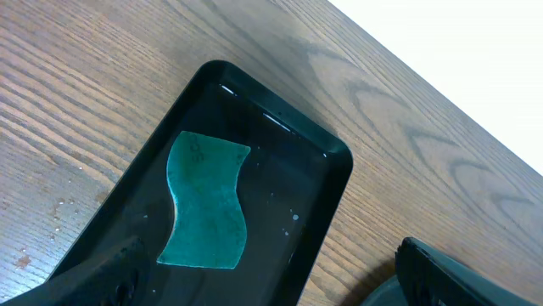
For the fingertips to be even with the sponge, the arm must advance 129mm.
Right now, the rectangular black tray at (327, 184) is 230mm from the gripper tips.
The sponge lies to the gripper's left.
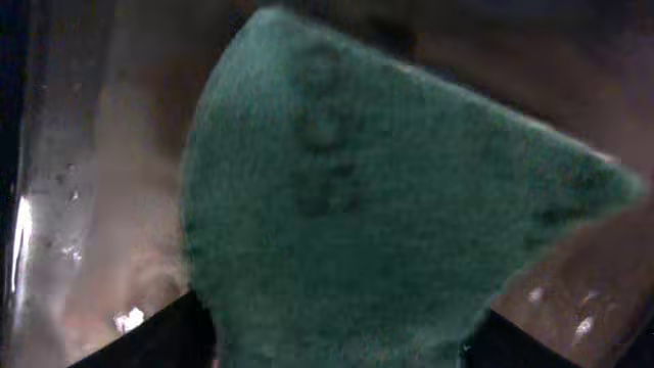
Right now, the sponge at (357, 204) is 35mm from the gripper tips.
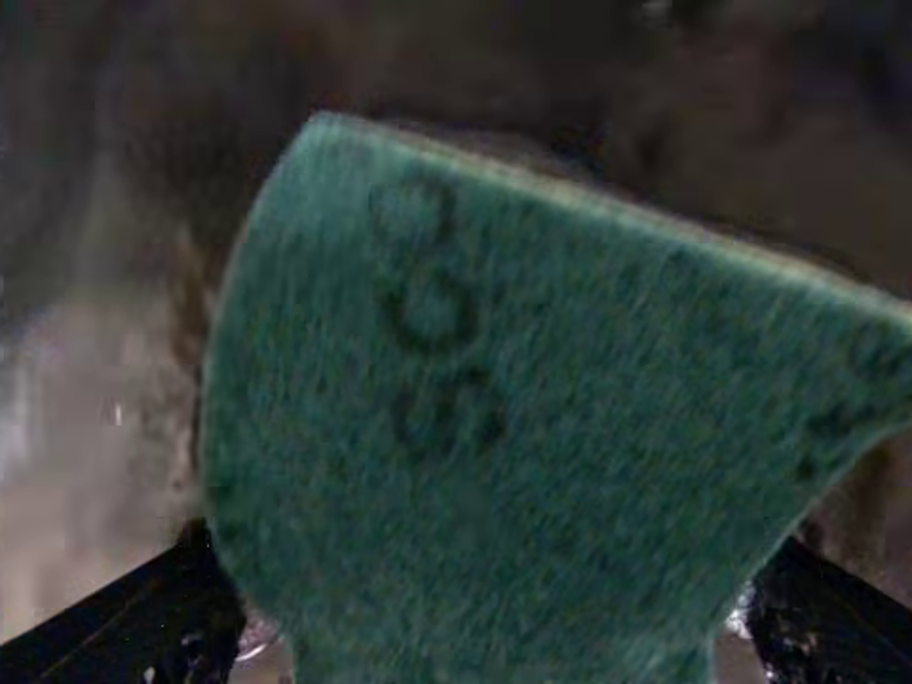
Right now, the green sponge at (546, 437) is 42mm from the gripper tips.
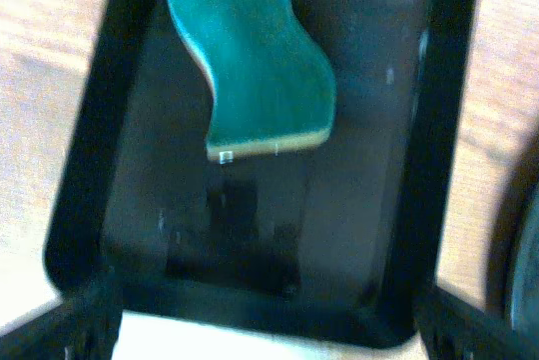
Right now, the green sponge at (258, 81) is 111mm from the gripper tips.
